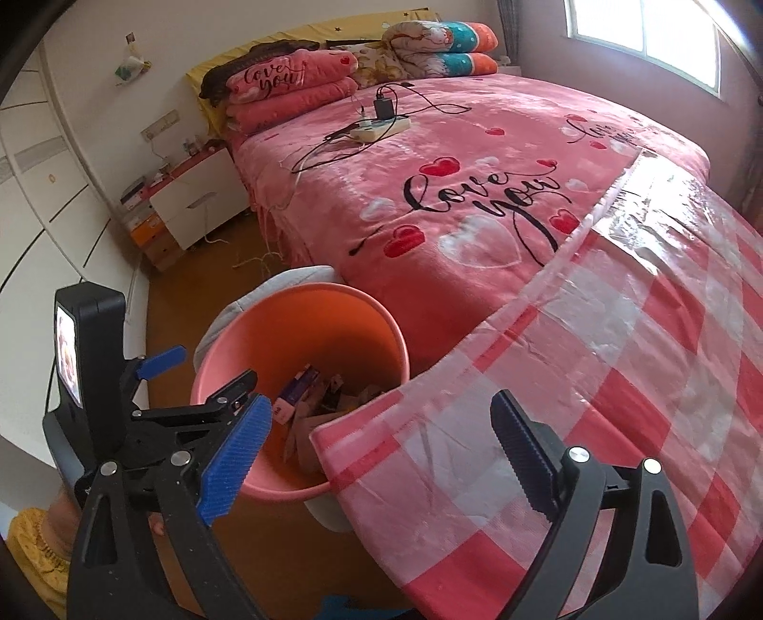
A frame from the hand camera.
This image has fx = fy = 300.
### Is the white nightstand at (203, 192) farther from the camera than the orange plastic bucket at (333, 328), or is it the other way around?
white nightstand

